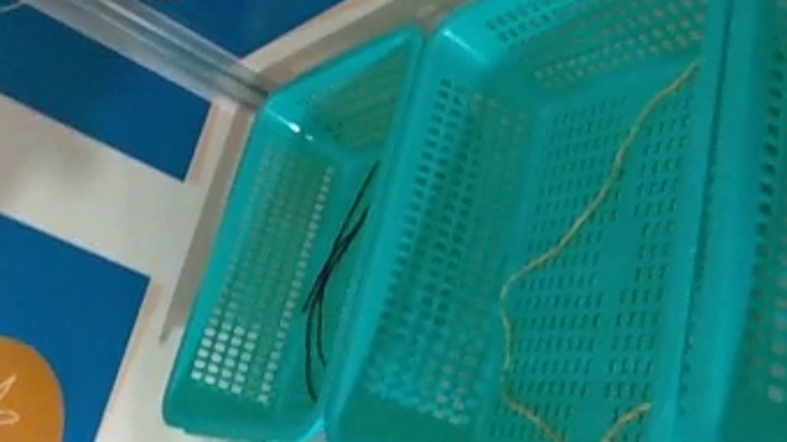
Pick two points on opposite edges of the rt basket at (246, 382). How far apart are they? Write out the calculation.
Physical span ≈ 34.9 cm
Edges: (234, 438), (335, 61)
Span in pixels = sqrt((335 - 234)^2 + (438 - 61)^2) = 390 px
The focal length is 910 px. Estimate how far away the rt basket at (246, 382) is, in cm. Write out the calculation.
Distance from the camera = focal length * physical span / span in pixels = 910 * 34.9 / 390 = 81.4 cm
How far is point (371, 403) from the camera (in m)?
0.61
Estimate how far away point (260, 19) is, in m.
0.90
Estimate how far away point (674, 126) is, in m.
0.60
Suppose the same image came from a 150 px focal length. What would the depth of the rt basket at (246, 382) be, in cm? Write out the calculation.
Distance from the camera = focal length * physical span / span in pixels = 150 * 34.9 / 390 = 13.4 cm
